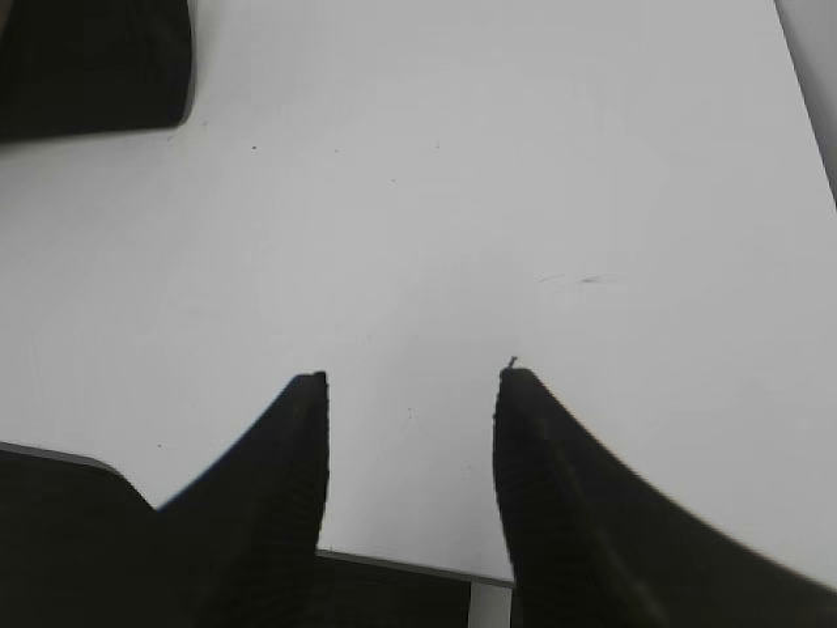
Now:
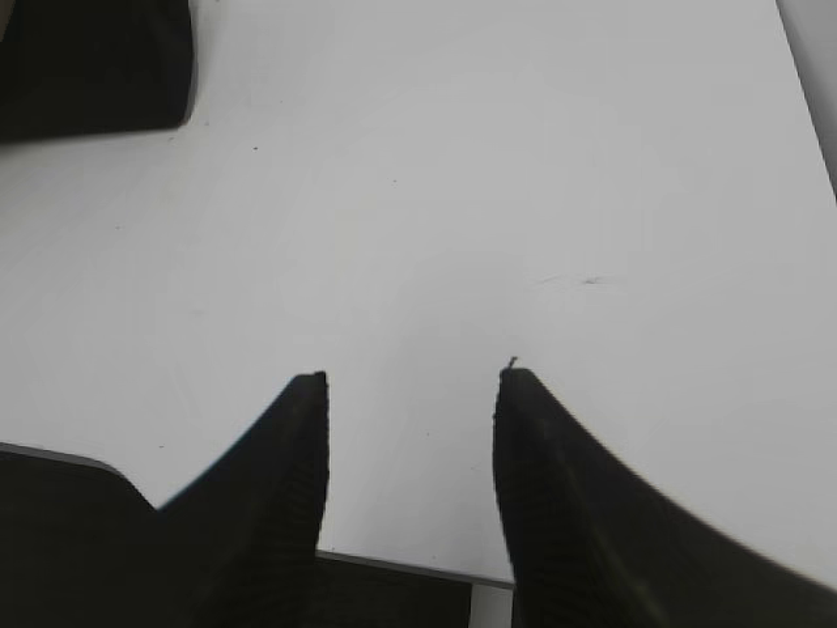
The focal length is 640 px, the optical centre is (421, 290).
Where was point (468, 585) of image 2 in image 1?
[467, 584]
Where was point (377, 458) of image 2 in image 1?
[376, 458]
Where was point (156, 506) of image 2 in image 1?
[155, 507]
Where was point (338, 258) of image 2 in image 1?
[337, 258]
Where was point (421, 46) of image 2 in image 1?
[420, 46]
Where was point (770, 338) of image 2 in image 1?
[768, 338]
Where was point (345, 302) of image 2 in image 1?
[344, 302]
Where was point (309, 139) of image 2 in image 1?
[308, 138]
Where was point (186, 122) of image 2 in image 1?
[184, 121]
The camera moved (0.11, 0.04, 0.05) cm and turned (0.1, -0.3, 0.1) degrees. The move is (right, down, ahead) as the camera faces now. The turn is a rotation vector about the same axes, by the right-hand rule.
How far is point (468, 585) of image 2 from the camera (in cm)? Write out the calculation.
Match in image 1: (467, 584)
Lens distortion: small
Corrected for the turn = (467, 584) rotated by (-0.1, 0.3, -0.1) degrees = (471, 585)
Parallax in x = 471 − 468 = 3 px, too small to triangulate
Estimated depth ≈ 27.7 cm
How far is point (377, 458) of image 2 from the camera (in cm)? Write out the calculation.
Match in image 1: (376, 458)
Lens distortion: small
Corrected for the turn = (376, 458) rotated by (-0.1, 0.3, -0.1) degrees = (380, 459)
Parallax in x = 380 − 377 = 3 px, too small to triangulate
Estimated depth ≈ 30.5 cm
